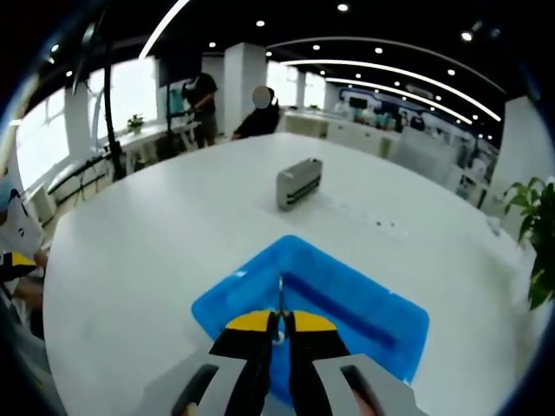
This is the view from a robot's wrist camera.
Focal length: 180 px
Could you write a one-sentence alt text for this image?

A fisheye view of a gripper with yellow tips reaching over a blue tray on a white table in an open office.

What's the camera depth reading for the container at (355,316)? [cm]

16.1 cm

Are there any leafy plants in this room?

Yes, there are.

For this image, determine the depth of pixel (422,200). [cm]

41.4 cm

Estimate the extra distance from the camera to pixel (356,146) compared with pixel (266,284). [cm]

189.3 cm

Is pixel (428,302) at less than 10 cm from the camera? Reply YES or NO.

NO

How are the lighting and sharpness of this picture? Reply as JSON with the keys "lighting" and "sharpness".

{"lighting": "bright windows and ceiling lights against a dark ceiling", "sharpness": "somewhat soft"}

